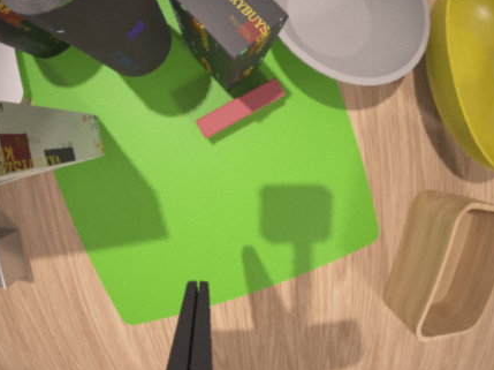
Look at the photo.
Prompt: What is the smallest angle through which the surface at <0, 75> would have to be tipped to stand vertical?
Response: 90 degrees

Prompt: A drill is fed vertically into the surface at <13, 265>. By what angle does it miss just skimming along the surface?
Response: 0 degrees

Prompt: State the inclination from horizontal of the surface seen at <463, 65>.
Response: 0 degrees

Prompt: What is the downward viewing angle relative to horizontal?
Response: 79 degrees

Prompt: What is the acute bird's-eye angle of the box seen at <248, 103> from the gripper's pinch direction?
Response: 29 degrees

